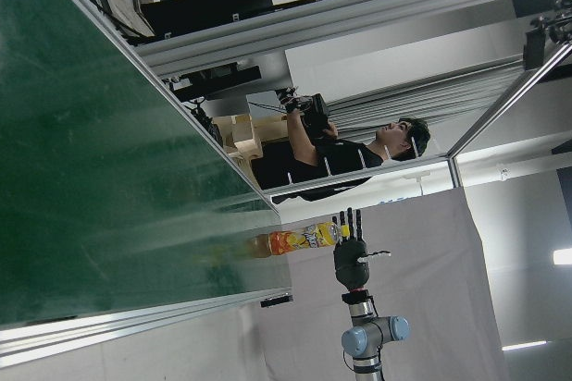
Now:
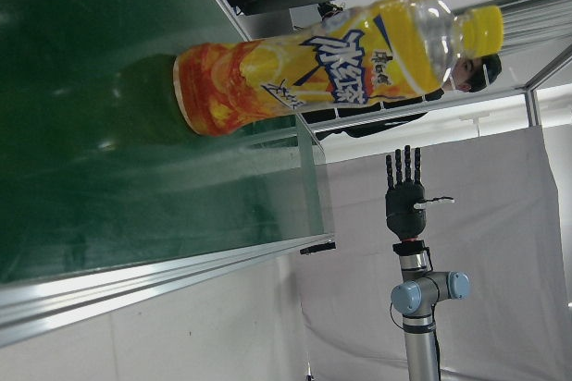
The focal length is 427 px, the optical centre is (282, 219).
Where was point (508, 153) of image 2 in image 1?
[438, 210]
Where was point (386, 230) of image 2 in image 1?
[336, 282]
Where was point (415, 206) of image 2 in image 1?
[358, 260]
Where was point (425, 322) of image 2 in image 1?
[372, 362]
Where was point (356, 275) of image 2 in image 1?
[314, 325]
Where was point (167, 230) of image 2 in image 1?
[165, 285]
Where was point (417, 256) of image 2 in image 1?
[364, 304]
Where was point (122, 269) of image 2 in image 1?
[144, 307]
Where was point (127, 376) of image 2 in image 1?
out of view
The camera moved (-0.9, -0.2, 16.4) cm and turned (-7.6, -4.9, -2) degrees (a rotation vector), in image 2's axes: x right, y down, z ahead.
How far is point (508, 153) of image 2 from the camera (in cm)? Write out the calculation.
Match in image 1: (438, 210)
Lens distortion: small
Without the rotation = (438, 210) rotated by (7.6, 4.9, 2) degrees = (484, 158)
Shift in x = 484 - 508 = -24 px
Pixels from centre = 484 - 282 = 202 px
Depth = (focal length * move right - pixels from centre * move ahead) / shift = (427 * (-0.9) - 202 * 16.4) / (-24) = (-384.3 - 3312.8) / (-24) = -3697.1 / (-24) = 154.0 cm
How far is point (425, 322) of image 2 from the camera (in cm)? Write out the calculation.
Match in image 1: (372, 362)
Lens distortion: small
Without the rotation = (372, 362) rotated by (7.6, 4.9, 2) degrees = (403, 307)
Shift in x = 403 - 425 = -22 px
Pixels from centre = 403 - 282 = 121 px
Depth = (focal length * move right - pixels from centre * move ahead) / shift = (427 * (-0.9) - 121 * 16.4) / (-22) = (-384.3 - 1984.4) / (-22) = -2368.7 / (-22) = 107.7 cm
